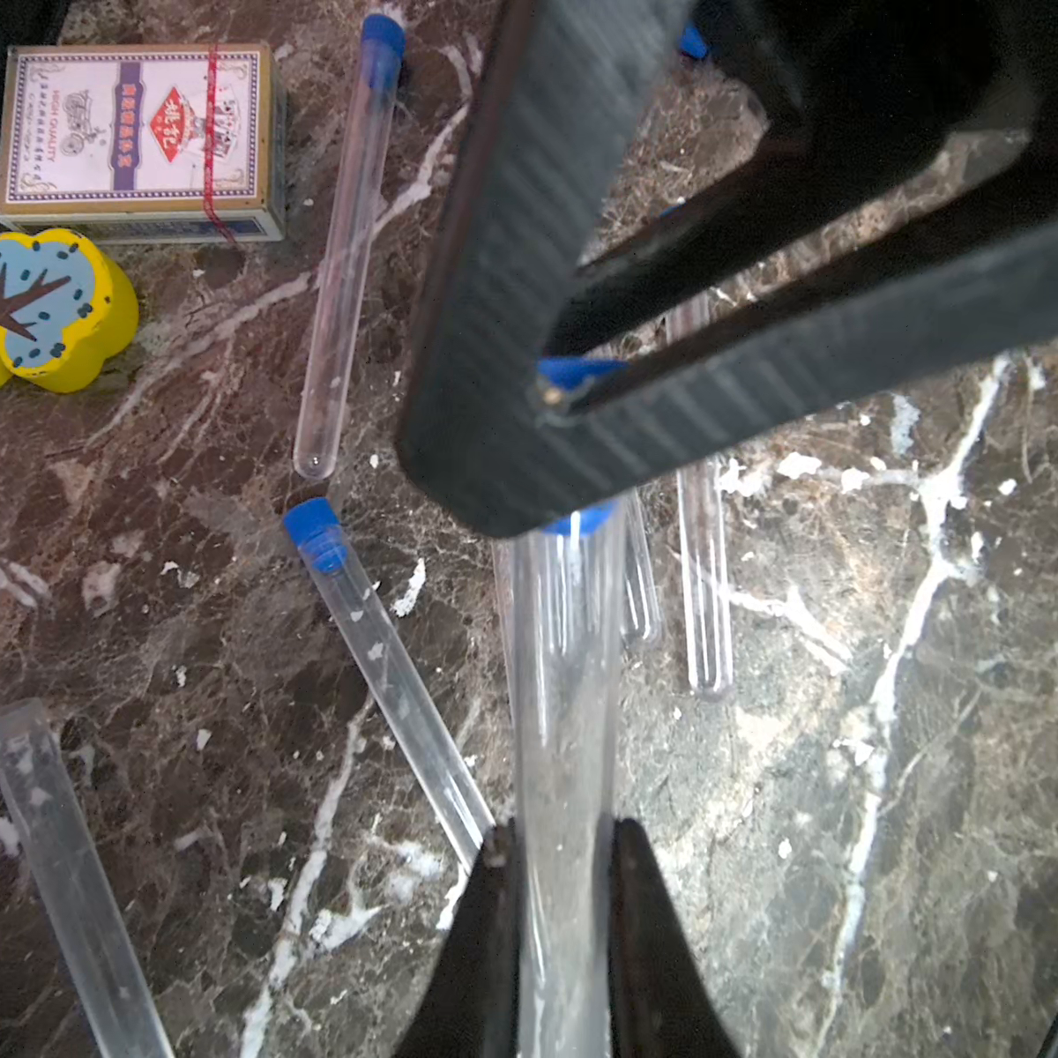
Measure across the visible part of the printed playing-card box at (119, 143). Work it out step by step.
Real span ≈ 9.1 cm
Edge pixels: (1, 145), (282, 142)
Apparent span = sqrt((282 - 1)^2 + (145 - 142)^2) = 281 px
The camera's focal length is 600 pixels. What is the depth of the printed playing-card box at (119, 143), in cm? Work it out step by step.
Depth = focal length * real span / apparent span = 600 * 9.1 / 281 = 19.4 cm
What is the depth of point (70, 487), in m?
0.202
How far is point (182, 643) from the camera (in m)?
0.197
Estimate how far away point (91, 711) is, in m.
0.192
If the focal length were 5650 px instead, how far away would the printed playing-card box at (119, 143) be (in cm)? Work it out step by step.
Depth = focal length * real span / apparent span = 5650 * 9.1 / 281 = 183.0 cm
